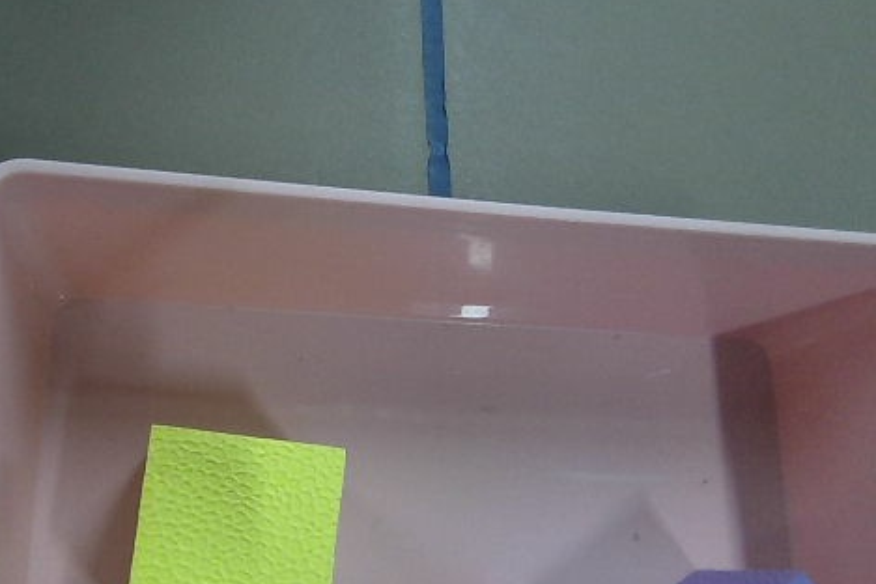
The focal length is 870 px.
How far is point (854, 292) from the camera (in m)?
0.322
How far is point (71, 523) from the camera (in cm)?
31.2
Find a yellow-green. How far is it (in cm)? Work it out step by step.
Pixel: (234, 551)
Endpoints: (136, 529), (332, 554)
Size in pixels = √((332 - 136)² + (554 - 529)²) = 198 px
Real size ≈ 5.9 cm
Distance = focal length · real size / size in pixels = 870 · 5.9 / 198 = 25.9 cm
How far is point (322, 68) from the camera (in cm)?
38.1
